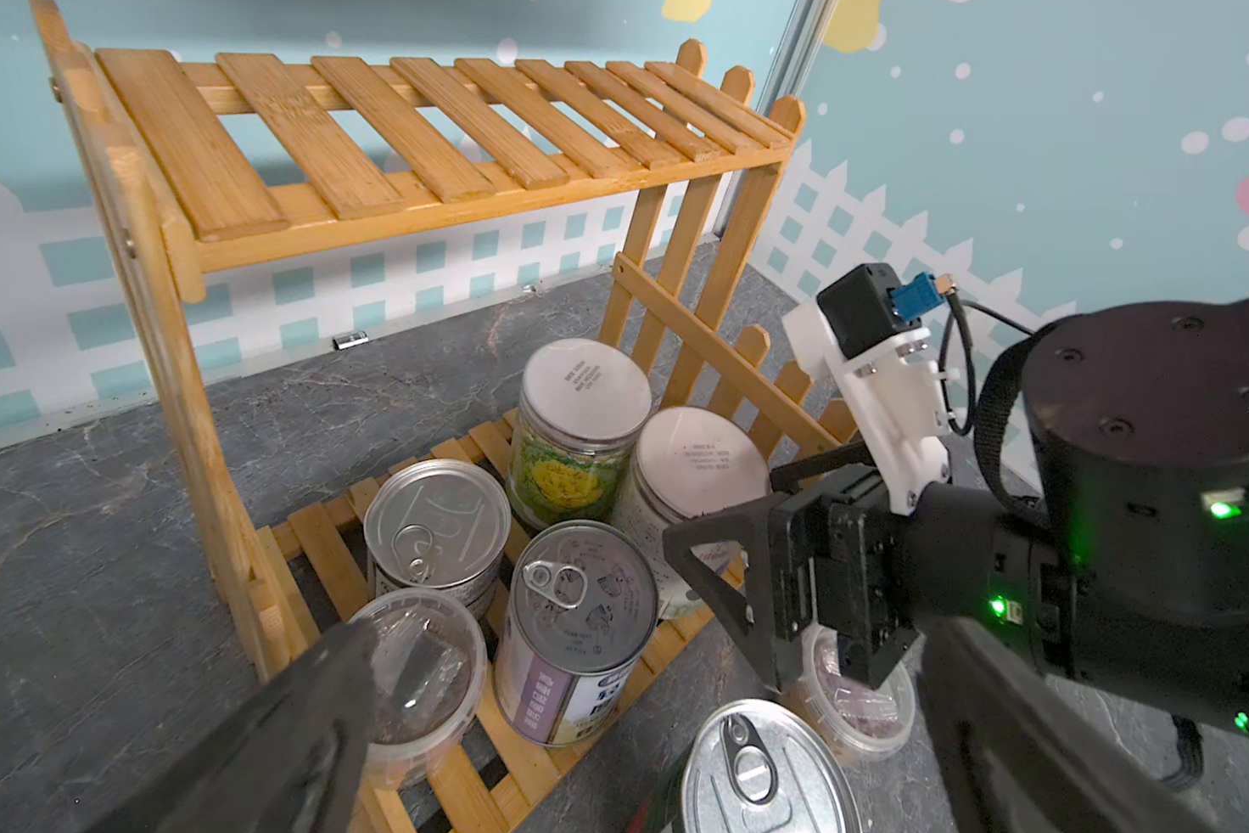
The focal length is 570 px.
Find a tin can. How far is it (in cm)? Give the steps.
Location: (579, 622)
Opposite edges: (505, 620), (644, 649)
Apparent size = sqrt((644 - 505)**2 + (649 - 620)**2) = 142 px
Actual size ~ 6.7 cm
Depth = focal length * actual size / apparent size = 570 * 6.7 / 142 = 26.9 cm
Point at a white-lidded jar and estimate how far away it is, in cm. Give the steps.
Location: (585, 389)
Opposite edges: (515, 428), (631, 447)
Apparent size = sqrt((631 - 515)**2 + (447 - 428)**2) = 118 px
Actual size ~ 7.1 cm
Depth = focal length * actual size / apparent size = 570 * 7.1 / 118 = 34.3 cm
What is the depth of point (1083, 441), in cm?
14.2
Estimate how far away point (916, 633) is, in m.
0.227
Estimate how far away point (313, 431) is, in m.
0.423
